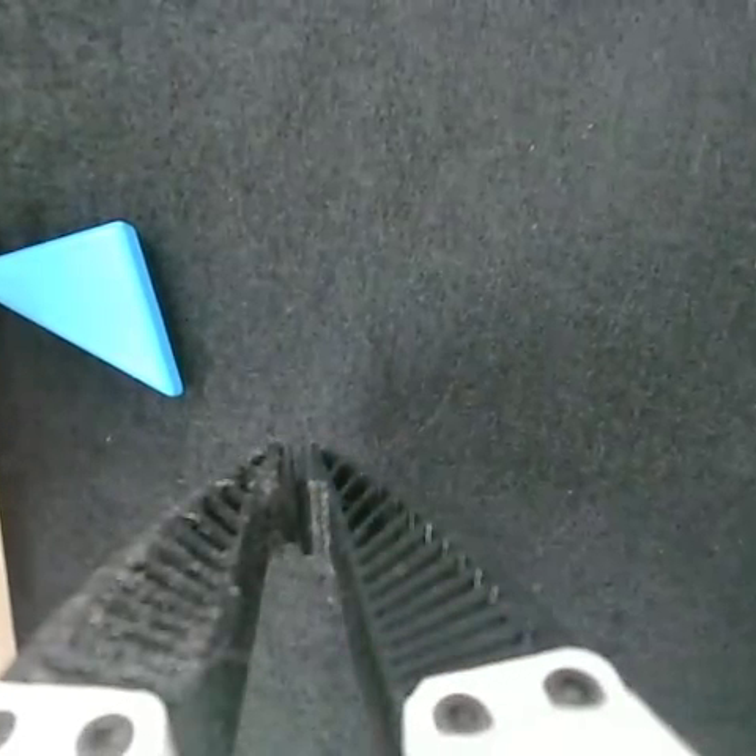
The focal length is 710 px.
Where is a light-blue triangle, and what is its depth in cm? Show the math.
Location: (79, 284)
Endpoints: (64, 339), (127, 224)
Size in pixels = sqrt((127 - 64)**2 + (339 - 224)**2) = 131 px
Real size ~ 2.5 cm
Depth = focal length * real size / size in pixels = 710 * 2.5 / 131 = 13.5 cm
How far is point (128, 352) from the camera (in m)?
0.137
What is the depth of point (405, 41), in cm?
13.8
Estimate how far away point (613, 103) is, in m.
0.138
